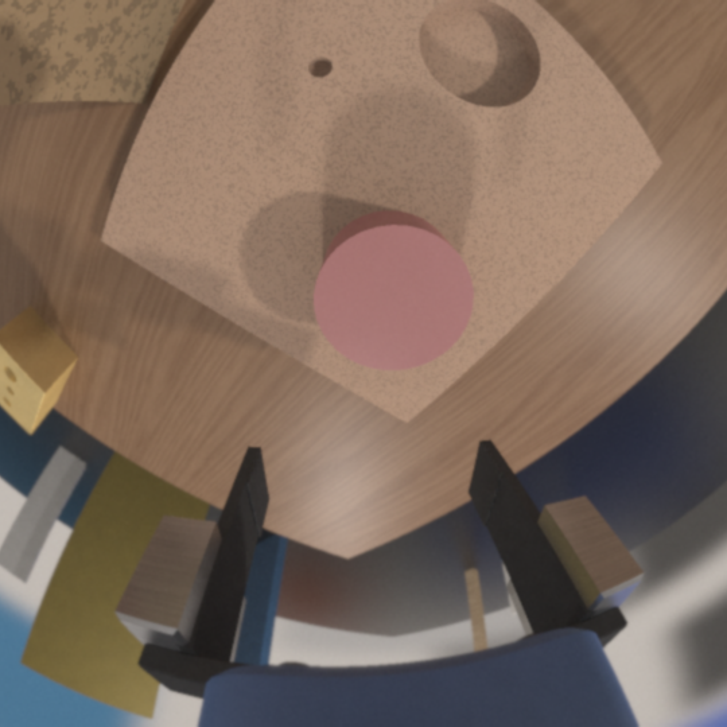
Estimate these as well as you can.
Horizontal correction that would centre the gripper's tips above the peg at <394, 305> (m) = 0.05
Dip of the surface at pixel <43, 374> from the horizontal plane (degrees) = 90
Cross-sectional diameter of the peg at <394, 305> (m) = 0.05
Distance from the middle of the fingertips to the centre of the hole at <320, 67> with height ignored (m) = 0.13
